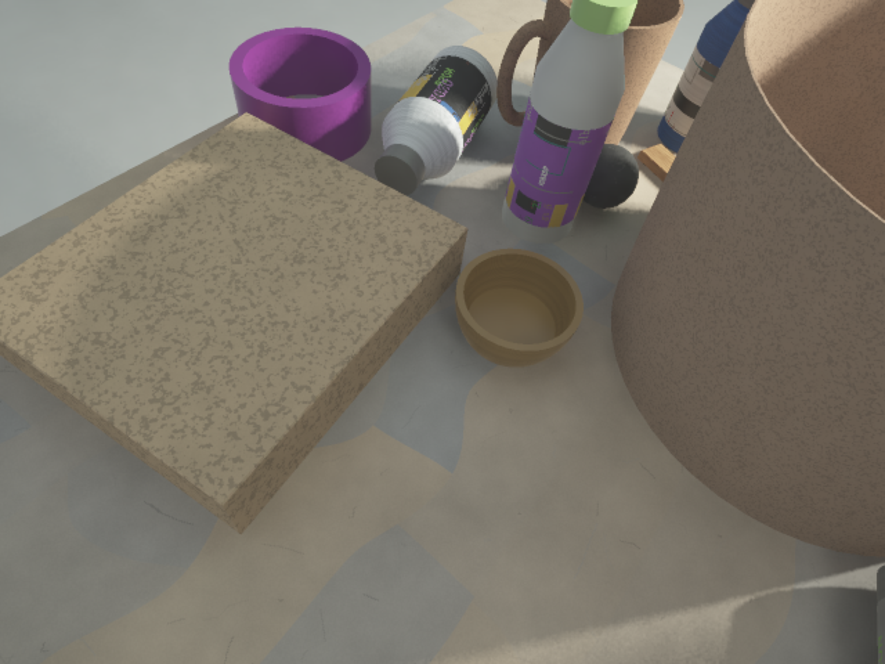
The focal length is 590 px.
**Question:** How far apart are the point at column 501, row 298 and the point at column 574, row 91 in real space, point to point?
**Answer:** 0.120 m

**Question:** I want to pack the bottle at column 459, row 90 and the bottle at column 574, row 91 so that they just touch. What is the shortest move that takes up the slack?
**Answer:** 0.038 m

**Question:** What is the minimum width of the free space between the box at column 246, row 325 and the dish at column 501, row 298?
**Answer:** 0.010 m

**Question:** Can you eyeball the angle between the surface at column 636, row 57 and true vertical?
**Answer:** 3°

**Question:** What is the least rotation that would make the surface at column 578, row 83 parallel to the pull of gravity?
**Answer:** 21°

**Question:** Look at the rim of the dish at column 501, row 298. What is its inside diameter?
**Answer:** 0.063 m

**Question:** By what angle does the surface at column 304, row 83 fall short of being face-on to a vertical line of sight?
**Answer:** 90°

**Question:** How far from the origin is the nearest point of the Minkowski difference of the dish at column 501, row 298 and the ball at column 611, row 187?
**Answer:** 0.078 m

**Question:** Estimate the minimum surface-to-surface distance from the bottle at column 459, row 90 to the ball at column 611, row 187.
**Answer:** 0.074 m

